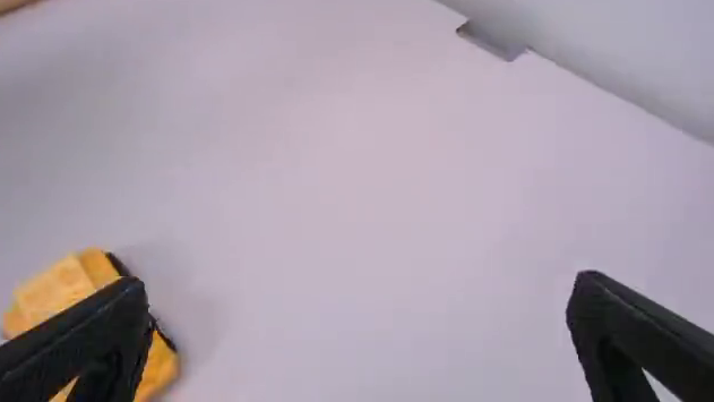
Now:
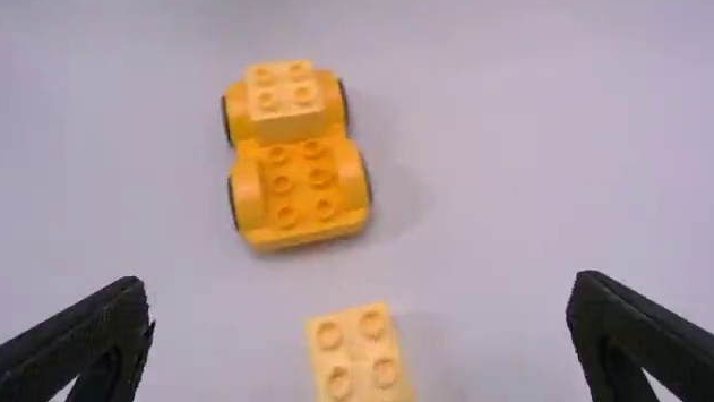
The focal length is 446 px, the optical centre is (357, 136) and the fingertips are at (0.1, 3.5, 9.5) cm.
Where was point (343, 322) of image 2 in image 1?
out of view
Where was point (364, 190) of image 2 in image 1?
[164, 345]
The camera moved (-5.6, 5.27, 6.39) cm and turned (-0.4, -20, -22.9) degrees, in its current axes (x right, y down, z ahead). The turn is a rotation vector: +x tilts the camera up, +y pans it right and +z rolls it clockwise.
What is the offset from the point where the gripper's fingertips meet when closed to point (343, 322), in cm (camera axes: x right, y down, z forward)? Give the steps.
In image 1: out of view, so can't triangulate
Depth by eye: about 16.2 cm
Right of the camera = (x - centre x) * depth / focal length = (343 - 357) * 16.2 / 446 = -0.5 cm
Down from the camera = (y - centre y) * depth / focal length = (322 - 136) * 16.2 / 446 = 6.8 cm
From the fingertips = (right, down, depth) - fingertips = (-0.5, 6.8, 16.2) - (0.1, 3.5, 9.5) = (-0.6, 3.3, 6.7) cm
Between the fingers? no
